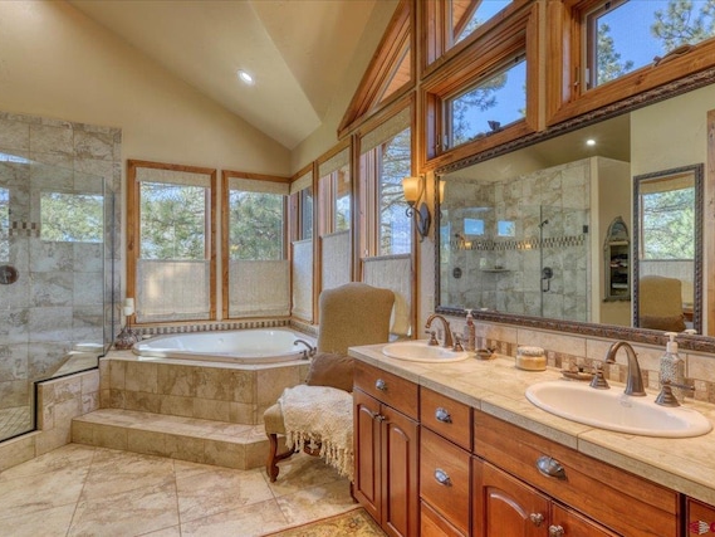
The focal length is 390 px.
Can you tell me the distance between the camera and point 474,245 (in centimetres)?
219

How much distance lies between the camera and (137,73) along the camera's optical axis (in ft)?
13.8

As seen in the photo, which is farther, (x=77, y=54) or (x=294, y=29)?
(x=77, y=54)

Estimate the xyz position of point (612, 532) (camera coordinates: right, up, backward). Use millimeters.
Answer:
(582, -601, -887)

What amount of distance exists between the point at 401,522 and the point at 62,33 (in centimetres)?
497

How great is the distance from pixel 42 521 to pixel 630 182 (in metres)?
3.21

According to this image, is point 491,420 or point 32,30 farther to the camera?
point 32,30

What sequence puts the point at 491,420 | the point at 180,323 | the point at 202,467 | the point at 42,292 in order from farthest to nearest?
1. the point at 180,323
2. the point at 42,292
3. the point at 202,467
4. the point at 491,420

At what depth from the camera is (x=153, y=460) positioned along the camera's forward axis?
110 inches

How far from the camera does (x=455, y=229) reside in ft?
7.57

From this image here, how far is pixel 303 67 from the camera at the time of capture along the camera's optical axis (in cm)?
338

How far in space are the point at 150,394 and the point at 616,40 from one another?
374 cm

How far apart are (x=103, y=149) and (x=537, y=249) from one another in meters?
4.22

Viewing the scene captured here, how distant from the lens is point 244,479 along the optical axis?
2527 millimetres

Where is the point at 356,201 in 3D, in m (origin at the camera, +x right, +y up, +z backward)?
(-0.01, 0.58, -3.44)

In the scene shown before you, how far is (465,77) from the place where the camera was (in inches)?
89.2

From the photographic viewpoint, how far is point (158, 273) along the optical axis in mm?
4309

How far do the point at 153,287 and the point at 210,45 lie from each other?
8.13 ft

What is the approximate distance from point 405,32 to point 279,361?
2623 millimetres

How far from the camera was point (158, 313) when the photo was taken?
14.1ft

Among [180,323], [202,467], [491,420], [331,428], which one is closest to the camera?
[491,420]

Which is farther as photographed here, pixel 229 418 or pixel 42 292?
pixel 42 292

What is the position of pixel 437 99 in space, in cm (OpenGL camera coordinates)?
(52, 108, -251)
